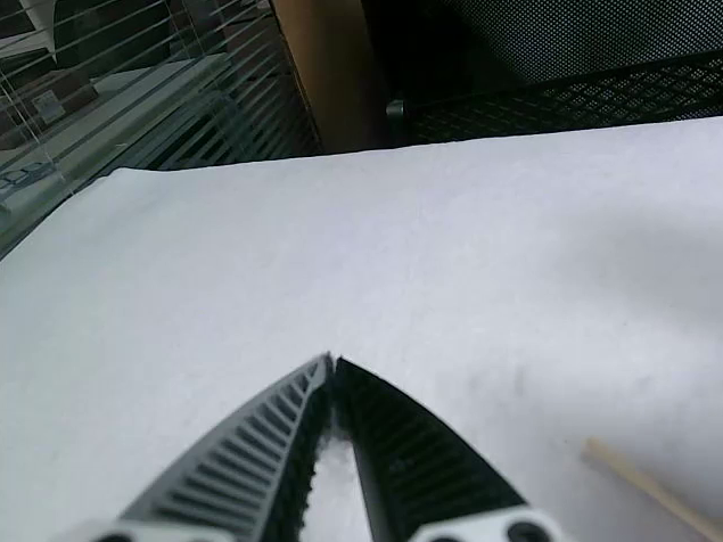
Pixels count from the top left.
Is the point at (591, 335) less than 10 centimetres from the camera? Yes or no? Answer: no
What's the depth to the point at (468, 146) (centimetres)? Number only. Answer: 46.4
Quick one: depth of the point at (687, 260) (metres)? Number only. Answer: 0.291
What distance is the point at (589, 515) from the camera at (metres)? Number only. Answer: 0.199
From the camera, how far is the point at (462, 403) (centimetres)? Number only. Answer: 25.2
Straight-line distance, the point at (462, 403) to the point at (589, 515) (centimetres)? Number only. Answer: 7.2
